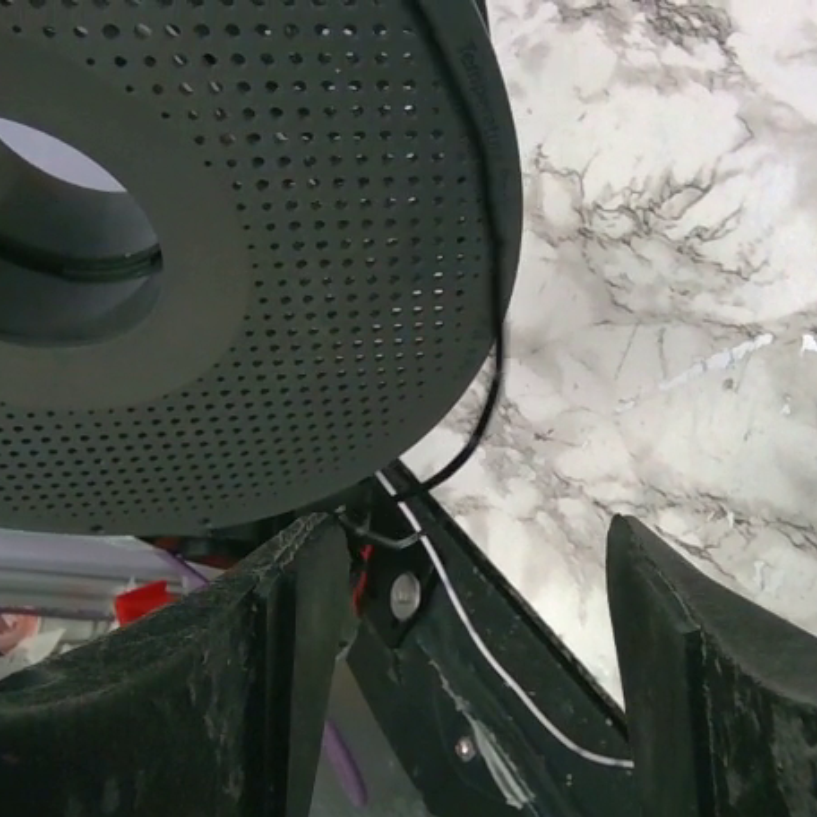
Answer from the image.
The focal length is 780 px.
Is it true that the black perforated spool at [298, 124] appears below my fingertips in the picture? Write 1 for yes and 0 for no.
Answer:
0.
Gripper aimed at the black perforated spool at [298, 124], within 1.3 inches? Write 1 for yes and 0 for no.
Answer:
0
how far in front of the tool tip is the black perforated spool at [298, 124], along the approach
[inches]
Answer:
About 1.8 inches, forward only.
